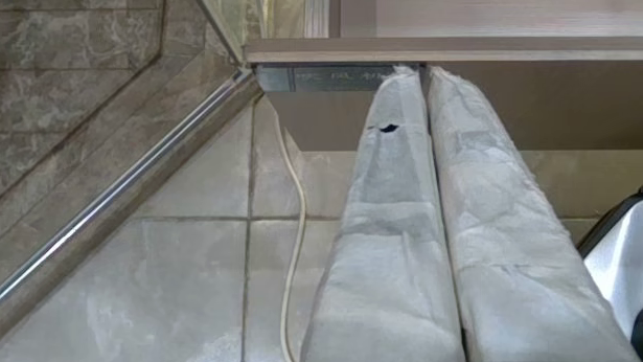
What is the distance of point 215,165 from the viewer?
83.8 centimetres

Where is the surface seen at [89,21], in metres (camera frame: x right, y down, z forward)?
(-0.290, -0.201, 0.858)

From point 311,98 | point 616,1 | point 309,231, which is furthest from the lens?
point 309,231

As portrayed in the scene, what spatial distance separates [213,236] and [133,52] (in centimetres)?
25.2

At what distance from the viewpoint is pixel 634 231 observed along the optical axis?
0.55m

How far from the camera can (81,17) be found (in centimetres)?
85.9

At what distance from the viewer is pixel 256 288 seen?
80.8 centimetres

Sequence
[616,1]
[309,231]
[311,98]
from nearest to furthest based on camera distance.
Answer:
[311,98], [616,1], [309,231]

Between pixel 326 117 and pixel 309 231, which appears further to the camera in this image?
pixel 309 231

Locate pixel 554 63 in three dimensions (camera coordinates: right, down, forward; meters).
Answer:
(0.129, -0.065, 0.365)

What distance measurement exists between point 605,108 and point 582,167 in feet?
1.24

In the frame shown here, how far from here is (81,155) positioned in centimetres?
82.9

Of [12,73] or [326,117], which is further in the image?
[12,73]

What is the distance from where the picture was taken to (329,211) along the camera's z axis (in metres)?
0.82

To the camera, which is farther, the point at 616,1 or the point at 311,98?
the point at 616,1

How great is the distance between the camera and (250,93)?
833 mm

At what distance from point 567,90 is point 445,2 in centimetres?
20.5

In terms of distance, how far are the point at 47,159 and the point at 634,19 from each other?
662 mm

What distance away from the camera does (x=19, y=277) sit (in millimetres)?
789

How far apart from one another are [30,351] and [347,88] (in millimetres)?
592

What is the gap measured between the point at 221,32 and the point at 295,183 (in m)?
0.21

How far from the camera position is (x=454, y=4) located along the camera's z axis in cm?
57.9

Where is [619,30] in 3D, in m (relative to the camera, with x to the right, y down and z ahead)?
(0.248, -0.124, 0.543)
